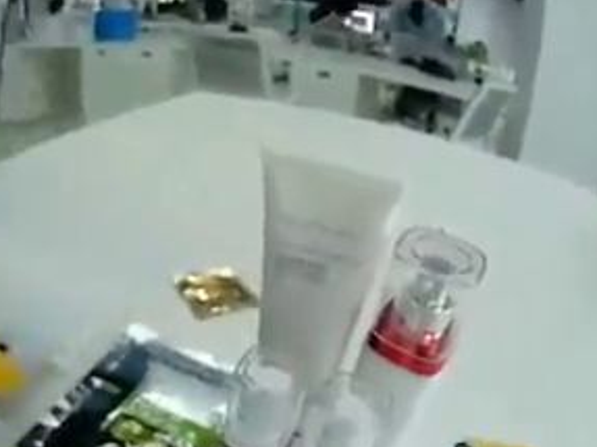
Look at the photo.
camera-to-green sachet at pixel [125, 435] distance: 242 mm
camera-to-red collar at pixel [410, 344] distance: 179 mm
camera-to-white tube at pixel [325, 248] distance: 189 mm
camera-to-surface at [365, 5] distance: 4180 mm
